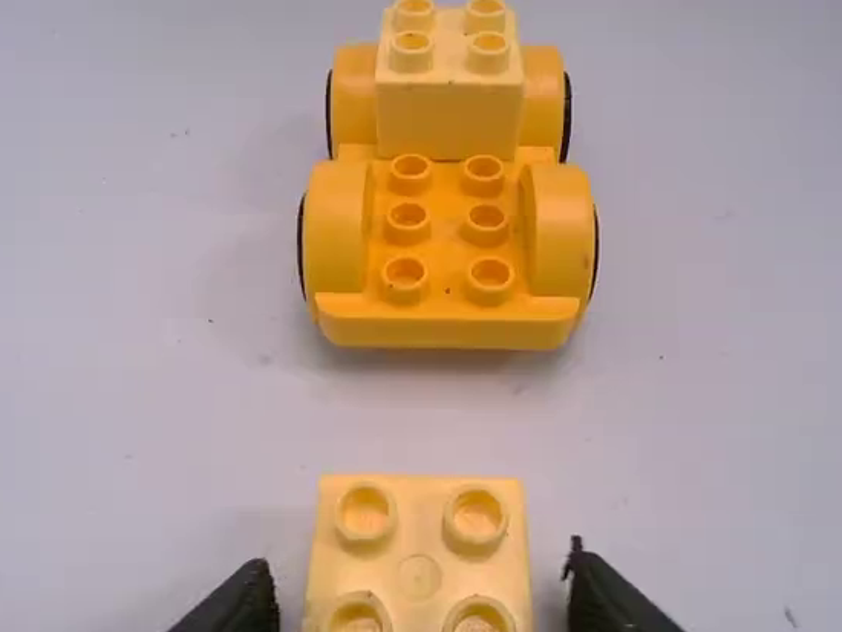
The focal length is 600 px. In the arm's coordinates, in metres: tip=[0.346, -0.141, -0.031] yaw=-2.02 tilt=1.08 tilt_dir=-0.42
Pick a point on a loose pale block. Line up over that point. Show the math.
Loose pale block: at (418, 611)
Going straight down, the gripper lands at: (423, 589)
Error right in the picture ≈ -0.001 m
Error up in the picture ≈ -0.006 m
Picture right, in the arm's axes = (cos(yaw), sin(yaw)) = (cos(-2.02), sin(-2.02)) = (-0.434, -0.901)
Picture up, in the arm's axes = (-sin(yaw), cos(yaw)) = (0.901, -0.434)
Move = error right × picture right + error up × picture up = -0.001 × (-0.434, -0.901) + (-0.006) × (0.901, -0.434) = (-0.005, 0.004) m
New position = tip + move = (0.346, -0.141) + (-0.005, 0.004) = (0.341, -0.137) m
Length of the move = √((-0.005)² + 0.004²) = 0.006 m
Lined up before moving (within 0.02 m)? 0.006 < 0.02, so yes
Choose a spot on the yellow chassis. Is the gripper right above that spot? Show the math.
Yellow chassis: at (447, 244)
Going straight down, the gripper lands at: (423, 589)
Error right in the picture ≈ 0.006 m
Error up in the picture ≈ 0.064 m
Picture right, in the arm's axes = (cos(yaw), sin(yaw)) = (cos(-2.02), sin(-2.02)) = (-0.434, -0.901)
Picture up, in the arm's axes = (-sin(yaw), cos(yaw)) = (0.901, -0.434)
Move = error right × picture right + error up × picture up = 0.006 × (-0.434, -0.901) + 0.064 × (0.901, -0.434) = (0.055, -0.033) m
New position = tip + move = (0.346, -0.141) + (0.055, -0.033) = (0.401, -0.174) m
Length of the move = √(0.055² + (-0.033)²) = 0.064 m
Lined up (within 0.02 m)? 0.064 ≥ 0.02, so no
